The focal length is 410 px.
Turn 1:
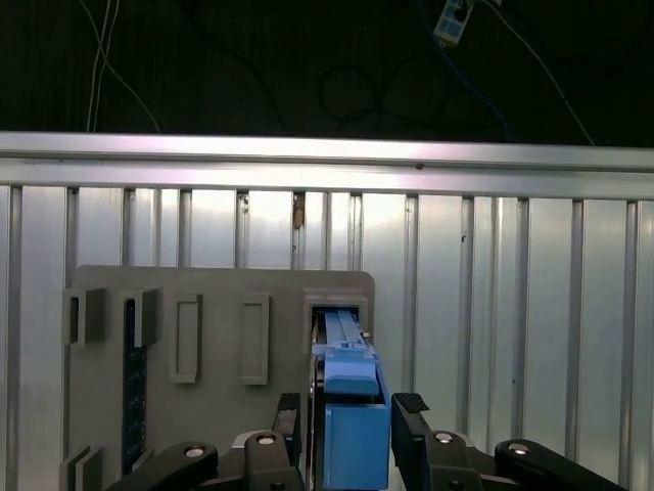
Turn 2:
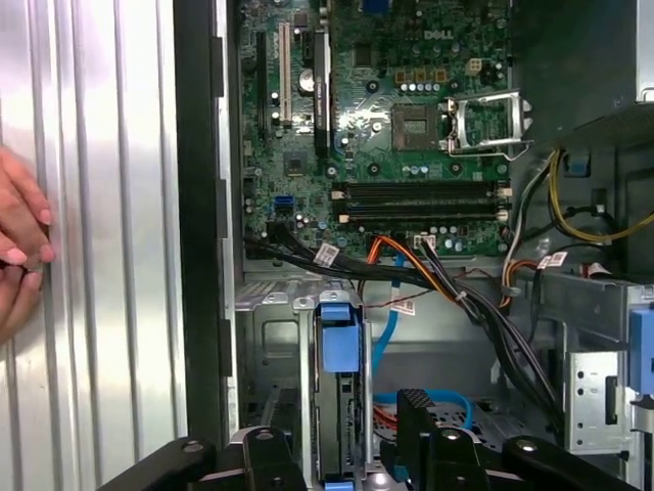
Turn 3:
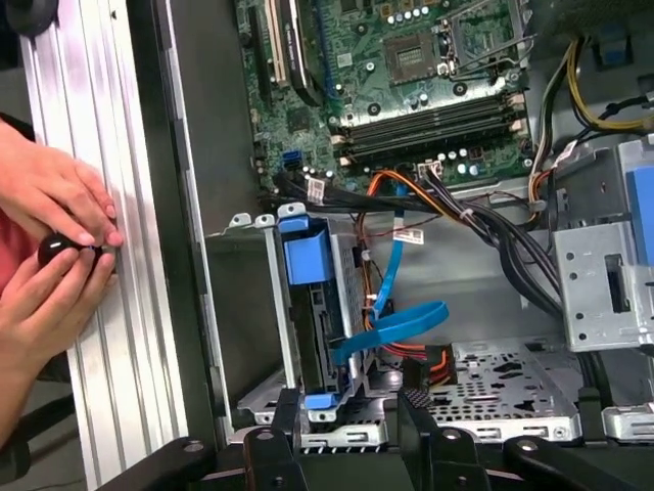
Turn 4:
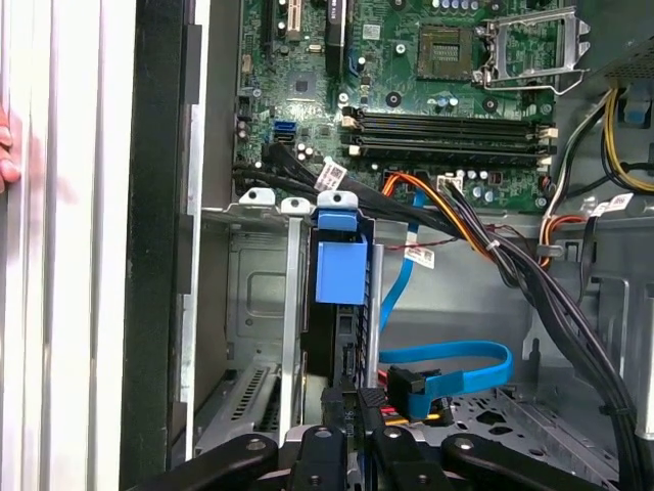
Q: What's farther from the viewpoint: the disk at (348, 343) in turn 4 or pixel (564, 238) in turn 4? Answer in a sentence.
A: Pixel (564, 238) in turn 4 is the more distant one.
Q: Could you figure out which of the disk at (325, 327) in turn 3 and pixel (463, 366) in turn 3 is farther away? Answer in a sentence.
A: Pixel (463, 366) in turn 3 is the more distant one.
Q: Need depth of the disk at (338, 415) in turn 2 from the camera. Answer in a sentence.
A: The camera is 0.242 meters from the disk at (338, 415) in turn 2.
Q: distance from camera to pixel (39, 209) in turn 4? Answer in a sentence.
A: Its depth is about 0.334 meters.
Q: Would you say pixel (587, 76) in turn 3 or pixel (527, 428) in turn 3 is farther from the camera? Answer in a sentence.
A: Pixel (587, 76) in turn 3, it's more distant.
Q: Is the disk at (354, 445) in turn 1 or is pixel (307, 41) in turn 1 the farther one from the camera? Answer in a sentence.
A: It's pixel (307, 41) in turn 1.
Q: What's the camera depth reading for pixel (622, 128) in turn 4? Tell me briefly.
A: 0.323 meters, roughly.
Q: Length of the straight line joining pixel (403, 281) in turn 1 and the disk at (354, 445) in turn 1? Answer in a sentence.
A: I get 0.174 meters.
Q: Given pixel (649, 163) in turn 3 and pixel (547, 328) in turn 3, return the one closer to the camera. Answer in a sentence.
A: That's pixel (649, 163) in turn 3.
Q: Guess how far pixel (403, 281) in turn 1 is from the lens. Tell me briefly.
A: Roughly 0.288 meters.
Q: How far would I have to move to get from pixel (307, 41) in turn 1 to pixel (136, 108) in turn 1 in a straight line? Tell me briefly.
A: Around 0.513 meters.
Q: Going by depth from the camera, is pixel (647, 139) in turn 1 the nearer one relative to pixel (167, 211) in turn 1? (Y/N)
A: N
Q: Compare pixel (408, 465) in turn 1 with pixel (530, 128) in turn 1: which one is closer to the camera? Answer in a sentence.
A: Pixel (408, 465) in turn 1 is in front.
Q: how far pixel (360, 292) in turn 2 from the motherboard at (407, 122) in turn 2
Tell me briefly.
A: approx 0.165 meters
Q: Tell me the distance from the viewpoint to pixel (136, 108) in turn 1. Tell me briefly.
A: Around 1.127 meters.
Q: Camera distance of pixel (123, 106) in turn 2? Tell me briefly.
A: Somewhere near 0.385 meters.
